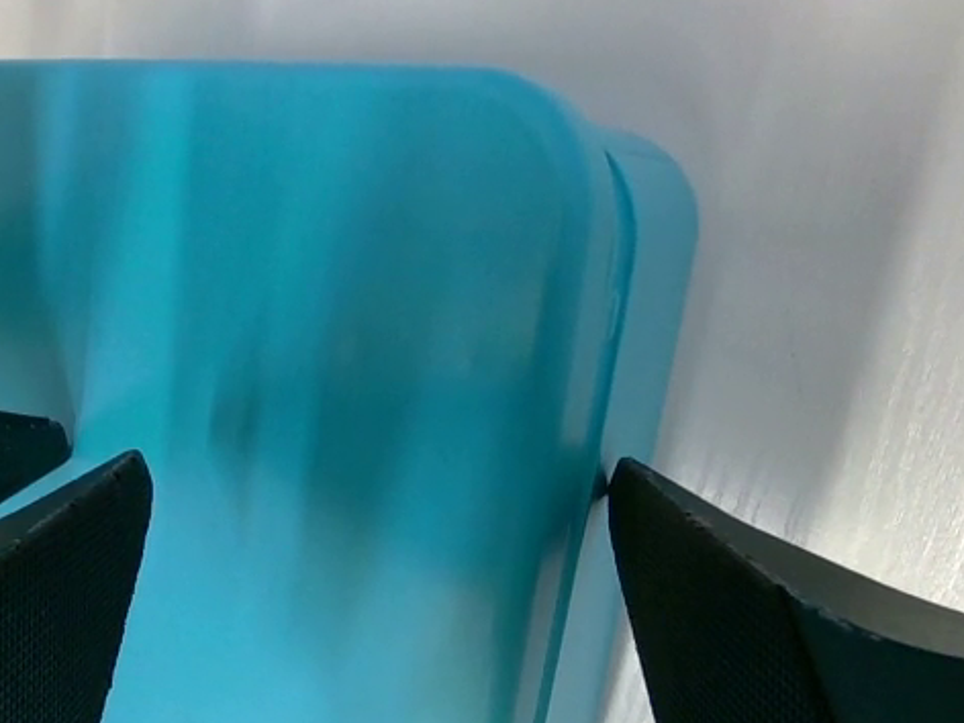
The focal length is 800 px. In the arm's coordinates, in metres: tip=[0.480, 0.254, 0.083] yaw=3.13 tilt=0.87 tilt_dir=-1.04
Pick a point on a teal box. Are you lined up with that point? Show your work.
Teal box: at (372, 301)
Where the gripper would land if it went straight down: (376, 477)
Error right in the picture ≈ 0.006 m
Error up in the picture ≈ 0.033 m
Picture right, in the arm's axes = (cos(yaw), sin(yaw)) = (cos(3.13), sin(3.13)) = (-1.000, 0.012)
Picture up, in the arm's axes = (-sin(yaw), cos(yaw)) = (-0.012, -1.000)
Move = error right × picture right + error up × picture up = 0.006 × (-1.000, 0.012) + 0.033 × (-0.012, -1.000) = (-0.006, -0.033) m
Goal = tip + move = (0.480, 0.254) + (-0.006, -0.033) = (0.474, 0.221) m
Length of the move = √((-0.006)² + (-0.033)²) = 0.034 m
Lined up (within 0.02 m)? 0.034 ≥ 0.02, so no
